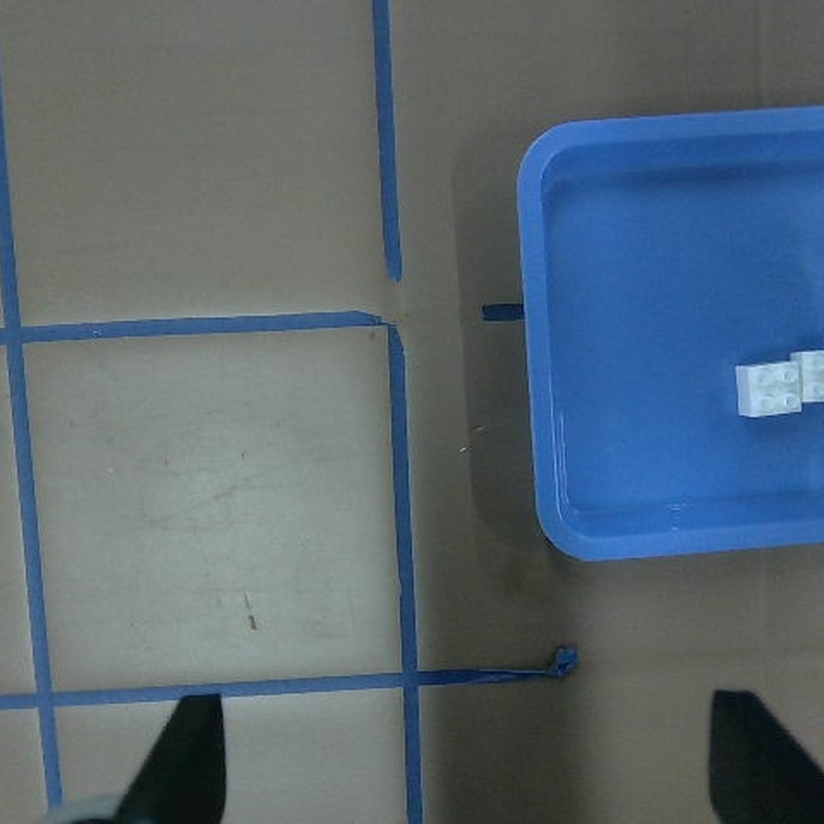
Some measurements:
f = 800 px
The block at <769, 387>: how far in front of the fingers, along the direction the hand points? A rough figure will do. Reply in plain English.
I'd say 35 cm.
Ignoring left-right and up-down, how far ahead of the fingers along the tool axis is the blue tray at <701, 244>? A rough figure will do. Reply in plain English.
Approx. 37 cm.
The blue tray at <701, 244> sideways from the fingers: how far? A rough figure will do. Reply in plain English.
From here, 17 cm right.
